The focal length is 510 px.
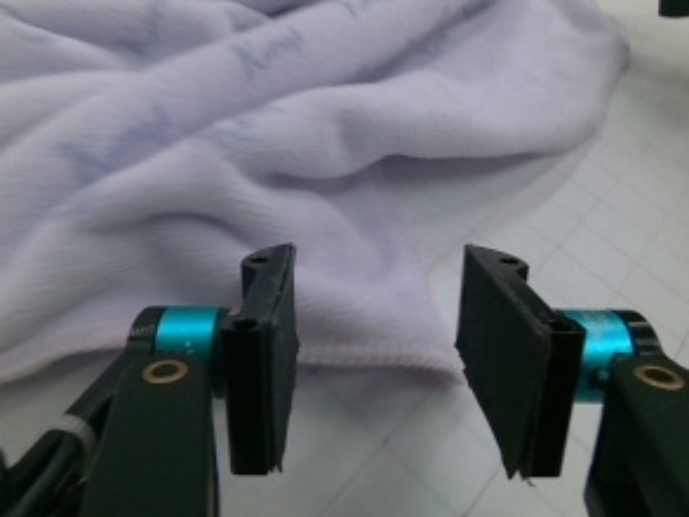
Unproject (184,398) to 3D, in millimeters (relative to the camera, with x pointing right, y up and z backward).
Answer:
(-20, -18, -63)

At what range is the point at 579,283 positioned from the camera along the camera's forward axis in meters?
0.170

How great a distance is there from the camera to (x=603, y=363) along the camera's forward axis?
0.076 m

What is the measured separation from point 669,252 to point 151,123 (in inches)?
7.18

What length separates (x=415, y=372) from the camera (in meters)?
0.120

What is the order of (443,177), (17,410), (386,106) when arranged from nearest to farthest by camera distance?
(17,410)
(386,106)
(443,177)

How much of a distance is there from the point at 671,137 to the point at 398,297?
0.196m

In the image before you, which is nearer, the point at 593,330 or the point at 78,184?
the point at 593,330

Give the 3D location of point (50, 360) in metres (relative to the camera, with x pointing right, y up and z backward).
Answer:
(-0.053, -0.019, -0.091)

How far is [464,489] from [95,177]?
10.9 centimetres

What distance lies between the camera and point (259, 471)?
0.075 meters

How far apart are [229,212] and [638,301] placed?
138mm

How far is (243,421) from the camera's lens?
73mm

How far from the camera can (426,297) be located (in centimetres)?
13.1

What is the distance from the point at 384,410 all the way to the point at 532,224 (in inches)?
3.67

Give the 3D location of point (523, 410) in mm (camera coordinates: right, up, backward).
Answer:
(25, -22, -73)

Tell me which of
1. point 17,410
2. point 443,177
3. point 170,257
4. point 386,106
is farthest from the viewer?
point 443,177

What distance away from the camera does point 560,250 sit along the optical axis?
0.582 ft

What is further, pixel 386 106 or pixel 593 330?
pixel 386 106

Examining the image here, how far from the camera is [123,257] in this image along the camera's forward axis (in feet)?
0.336

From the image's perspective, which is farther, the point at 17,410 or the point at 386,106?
the point at 386,106

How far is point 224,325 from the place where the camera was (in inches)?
2.86
